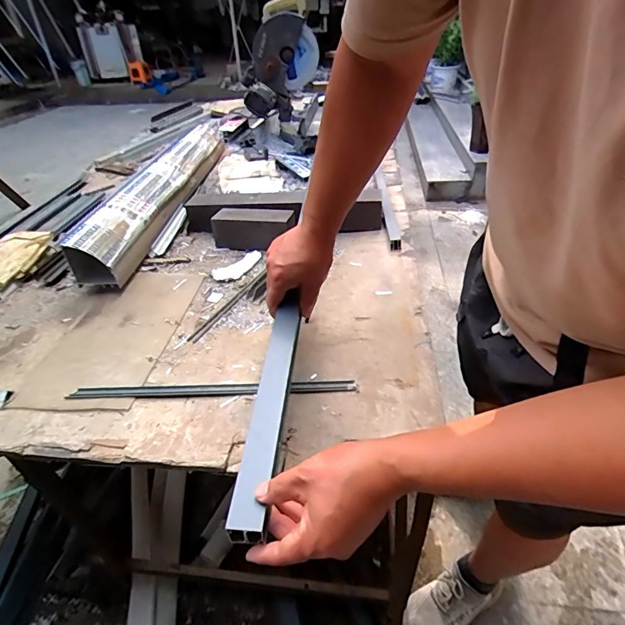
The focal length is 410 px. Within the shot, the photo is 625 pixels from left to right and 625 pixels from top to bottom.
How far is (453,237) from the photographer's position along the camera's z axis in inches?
100.34

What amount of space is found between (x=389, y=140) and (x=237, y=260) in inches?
22.72

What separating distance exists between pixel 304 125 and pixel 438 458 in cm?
155.5

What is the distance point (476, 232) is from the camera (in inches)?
100.79

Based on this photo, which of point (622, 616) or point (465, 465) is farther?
point (622, 616)

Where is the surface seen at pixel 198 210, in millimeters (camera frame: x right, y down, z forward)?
(-310, -276, 1120)

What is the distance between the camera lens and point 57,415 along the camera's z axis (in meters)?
0.615

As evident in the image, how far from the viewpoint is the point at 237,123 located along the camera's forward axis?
6.271 ft

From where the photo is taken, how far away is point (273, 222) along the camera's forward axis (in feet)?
3.423

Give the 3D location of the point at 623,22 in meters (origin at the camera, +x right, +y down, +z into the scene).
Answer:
(0.137, -0.128, 0.182)

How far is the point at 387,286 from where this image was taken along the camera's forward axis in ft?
2.812

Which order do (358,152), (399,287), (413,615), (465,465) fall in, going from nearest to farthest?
(465,465)
(358,152)
(399,287)
(413,615)

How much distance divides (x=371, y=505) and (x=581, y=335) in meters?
0.248

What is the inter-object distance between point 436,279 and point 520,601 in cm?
146.8

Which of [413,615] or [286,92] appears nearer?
[413,615]

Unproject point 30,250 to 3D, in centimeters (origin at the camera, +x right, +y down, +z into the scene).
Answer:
(-71.2, -15.6, 104.1)

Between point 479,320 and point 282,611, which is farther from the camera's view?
point 282,611

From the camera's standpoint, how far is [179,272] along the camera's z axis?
37.99 inches

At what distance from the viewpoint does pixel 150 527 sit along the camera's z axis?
1.083 meters

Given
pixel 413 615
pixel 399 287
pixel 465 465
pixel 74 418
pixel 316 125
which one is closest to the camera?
pixel 465 465

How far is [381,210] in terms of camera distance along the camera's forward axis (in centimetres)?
105.9

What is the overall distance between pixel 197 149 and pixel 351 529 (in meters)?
1.457

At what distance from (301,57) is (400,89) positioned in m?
1.495
